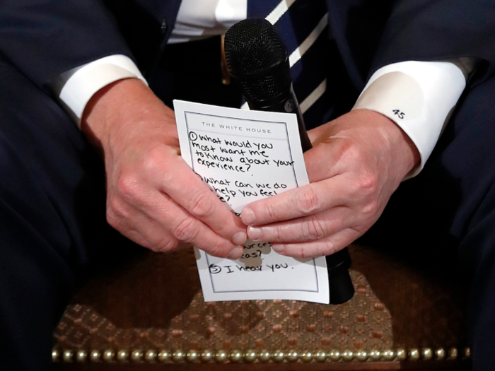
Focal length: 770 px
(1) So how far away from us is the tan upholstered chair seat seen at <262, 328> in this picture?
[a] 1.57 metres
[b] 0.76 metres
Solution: b
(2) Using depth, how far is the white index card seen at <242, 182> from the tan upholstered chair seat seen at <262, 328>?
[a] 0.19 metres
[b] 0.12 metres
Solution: a
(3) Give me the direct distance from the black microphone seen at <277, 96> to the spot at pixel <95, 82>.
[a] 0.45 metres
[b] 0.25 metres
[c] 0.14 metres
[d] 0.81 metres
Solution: b
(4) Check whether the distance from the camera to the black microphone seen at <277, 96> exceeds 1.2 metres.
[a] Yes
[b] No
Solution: b
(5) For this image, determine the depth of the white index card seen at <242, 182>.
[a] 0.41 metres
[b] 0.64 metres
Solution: b
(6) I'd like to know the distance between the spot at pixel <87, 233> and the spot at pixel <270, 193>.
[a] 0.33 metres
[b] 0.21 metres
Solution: b
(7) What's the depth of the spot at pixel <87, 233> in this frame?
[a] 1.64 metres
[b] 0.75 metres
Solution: b
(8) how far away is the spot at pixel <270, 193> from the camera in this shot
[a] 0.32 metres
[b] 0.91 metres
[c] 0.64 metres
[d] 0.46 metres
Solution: c
